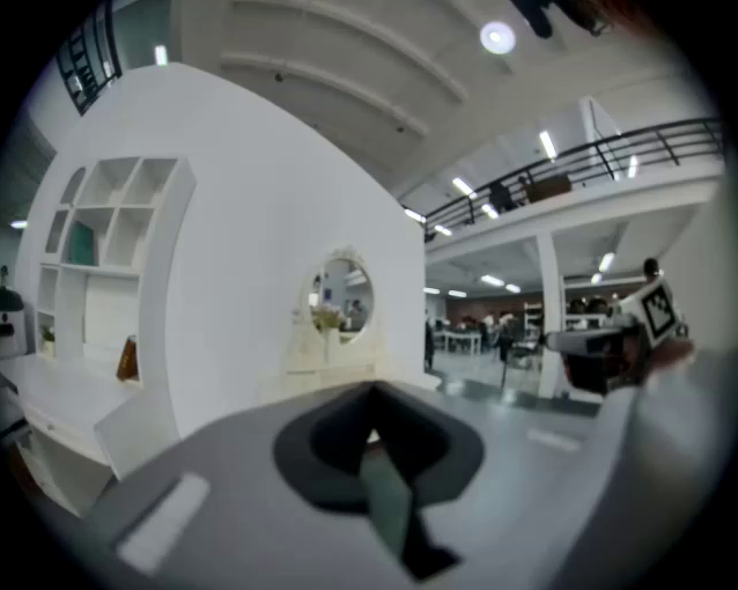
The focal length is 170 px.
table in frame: Yes
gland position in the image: Not in the image
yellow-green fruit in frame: No
